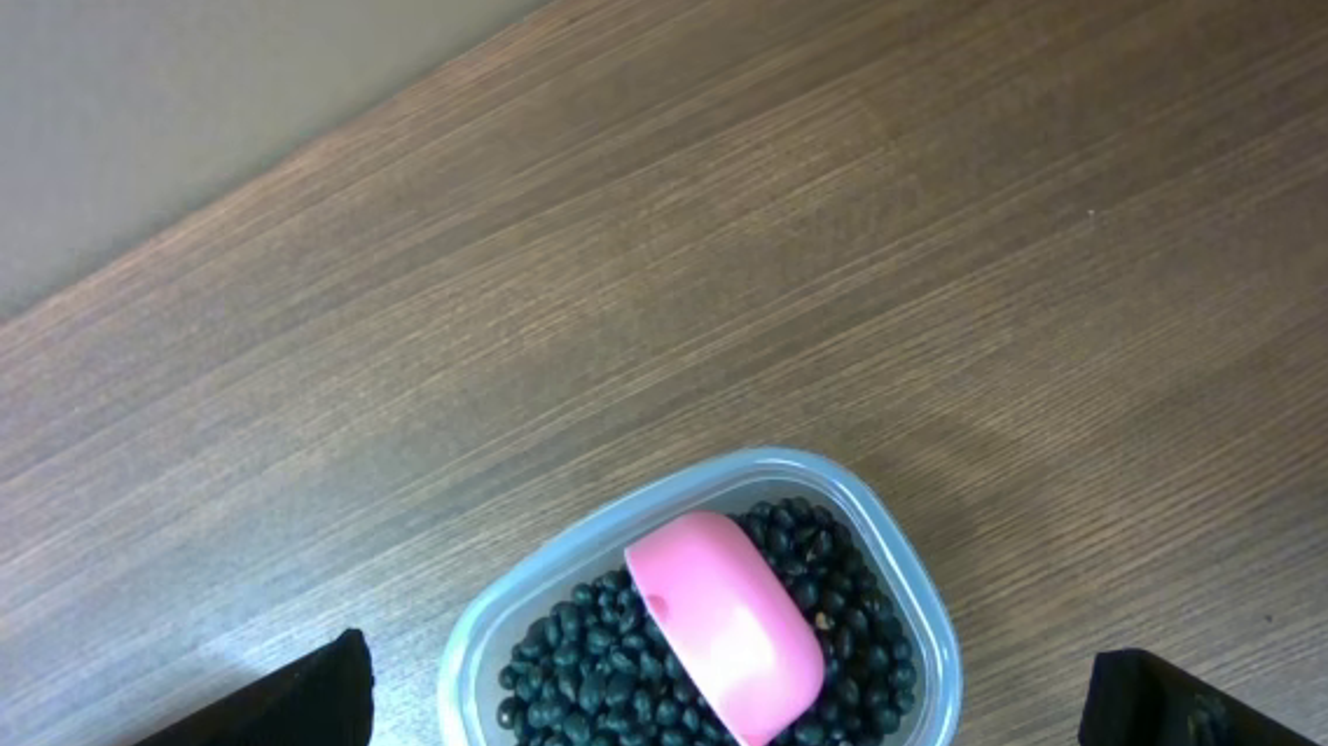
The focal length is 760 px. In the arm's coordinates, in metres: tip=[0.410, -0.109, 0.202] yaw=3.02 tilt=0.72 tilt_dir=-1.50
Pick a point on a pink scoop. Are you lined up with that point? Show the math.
Pink scoop: at (718, 604)
Where the gripper would land if it went straight down: (821, 647)
Offset right in the image ≈ -0.027 m
Offset up in the image ≈ 0.012 m
Image right, in the arm's axes = (cos(yaw), sin(yaw)) = (cos(3.02), sin(3.02)) = (-0.993, 0.121)
Image up, in the arm's axes = (-sin(yaw), cos(yaw)) = (-0.121, -0.993)
Move = offset right × image right + offset up × image up = -0.027 × (-0.993, 0.121) + 0.012 × (-0.121, -0.993) = (0.025, -0.015) m
Goal = tip + move = (0.410, -0.109) + (0.025, -0.015) = (0.435, -0.124) m
Distance to move = √(0.025² + (-0.015)²) = 0.029 m
Lined up (within 0.02 m)? 0.029 ≥ 0.02, so no
